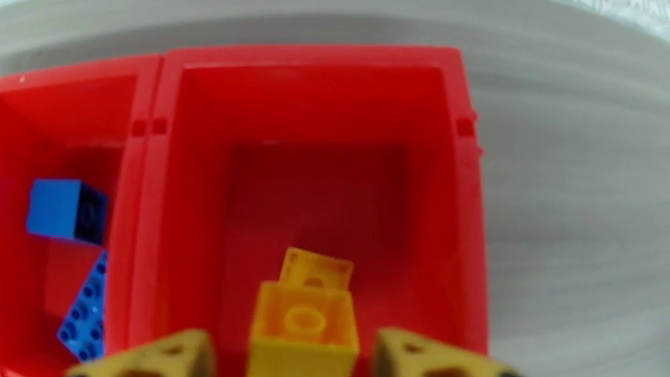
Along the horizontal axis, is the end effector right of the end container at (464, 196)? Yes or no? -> no
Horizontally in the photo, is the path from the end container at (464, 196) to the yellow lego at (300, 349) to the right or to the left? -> left
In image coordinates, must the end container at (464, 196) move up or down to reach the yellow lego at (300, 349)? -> down
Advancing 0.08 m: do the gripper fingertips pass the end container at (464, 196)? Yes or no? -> yes
